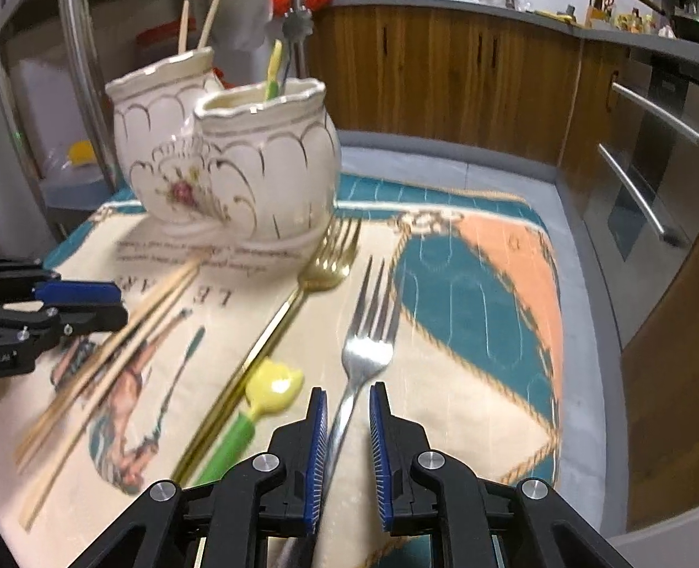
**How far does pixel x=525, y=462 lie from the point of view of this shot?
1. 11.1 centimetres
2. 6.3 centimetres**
1

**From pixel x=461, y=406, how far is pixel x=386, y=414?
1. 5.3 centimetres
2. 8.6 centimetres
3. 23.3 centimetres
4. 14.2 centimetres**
1

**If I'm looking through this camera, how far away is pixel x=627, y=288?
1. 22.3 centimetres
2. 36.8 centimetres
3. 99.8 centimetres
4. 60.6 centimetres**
4

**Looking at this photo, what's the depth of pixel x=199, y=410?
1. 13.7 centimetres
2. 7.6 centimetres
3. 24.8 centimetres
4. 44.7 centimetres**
1

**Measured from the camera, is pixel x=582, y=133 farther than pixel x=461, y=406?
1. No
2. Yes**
2

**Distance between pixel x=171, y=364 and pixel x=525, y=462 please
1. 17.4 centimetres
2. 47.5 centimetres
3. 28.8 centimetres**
1

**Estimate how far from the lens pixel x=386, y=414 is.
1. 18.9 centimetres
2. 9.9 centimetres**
2

